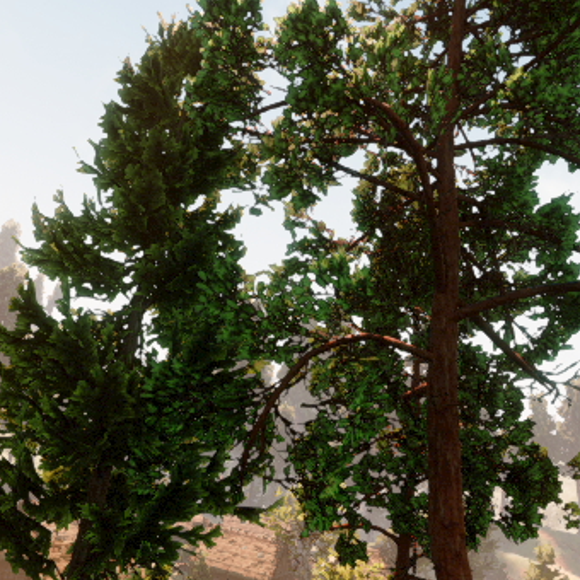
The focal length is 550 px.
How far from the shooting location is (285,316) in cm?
1411

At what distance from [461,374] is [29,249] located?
621 inches

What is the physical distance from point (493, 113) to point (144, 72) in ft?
36.9

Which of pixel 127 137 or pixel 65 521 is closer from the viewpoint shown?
pixel 65 521

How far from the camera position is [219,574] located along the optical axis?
75.3m

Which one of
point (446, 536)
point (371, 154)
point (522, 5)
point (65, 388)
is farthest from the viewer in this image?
point (371, 154)

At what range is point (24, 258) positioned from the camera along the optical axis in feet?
58.9

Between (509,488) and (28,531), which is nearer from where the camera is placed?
(28,531)

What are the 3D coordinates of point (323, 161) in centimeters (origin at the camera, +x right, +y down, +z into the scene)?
(102, -418, 1755)

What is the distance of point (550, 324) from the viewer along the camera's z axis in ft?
63.6

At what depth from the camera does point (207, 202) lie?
66.9 ft

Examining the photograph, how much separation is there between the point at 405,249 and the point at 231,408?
40.7 feet

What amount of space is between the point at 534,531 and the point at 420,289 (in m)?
8.40

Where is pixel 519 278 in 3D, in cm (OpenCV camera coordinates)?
(873, -47, 2154)

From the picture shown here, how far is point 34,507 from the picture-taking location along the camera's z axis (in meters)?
14.0

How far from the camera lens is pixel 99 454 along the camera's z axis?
1509cm

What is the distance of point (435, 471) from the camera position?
12.8m

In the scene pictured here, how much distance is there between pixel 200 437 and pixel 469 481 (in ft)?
31.4

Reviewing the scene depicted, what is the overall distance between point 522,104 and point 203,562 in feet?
248

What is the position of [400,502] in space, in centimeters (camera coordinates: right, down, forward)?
(366, 717, 1905)

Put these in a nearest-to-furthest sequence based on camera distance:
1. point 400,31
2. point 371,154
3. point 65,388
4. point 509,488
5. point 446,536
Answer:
point 446,536, point 400,31, point 65,388, point 509,488, point 371,154

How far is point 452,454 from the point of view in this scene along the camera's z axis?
12.8m

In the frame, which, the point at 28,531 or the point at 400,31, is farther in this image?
the point at 28,531
